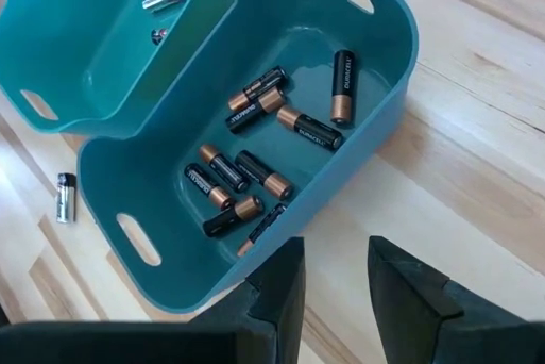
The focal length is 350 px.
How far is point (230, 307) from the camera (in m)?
0.065
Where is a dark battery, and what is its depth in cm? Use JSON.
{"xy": [248, 208], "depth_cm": 25.0}
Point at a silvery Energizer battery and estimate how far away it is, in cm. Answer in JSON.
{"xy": [66, 196], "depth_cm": 33.8}
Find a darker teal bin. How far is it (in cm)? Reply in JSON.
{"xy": [288, 33], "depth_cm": 26.2}
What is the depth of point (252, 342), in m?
0.045
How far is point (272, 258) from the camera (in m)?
0.089
